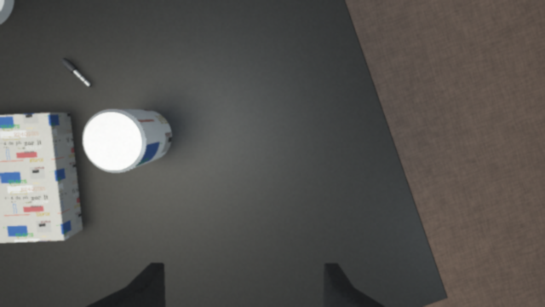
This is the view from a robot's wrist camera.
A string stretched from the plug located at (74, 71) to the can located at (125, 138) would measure 17 centimetres.
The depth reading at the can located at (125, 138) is 41 centimetres.
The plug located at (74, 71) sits 50 centimetres from the camera.
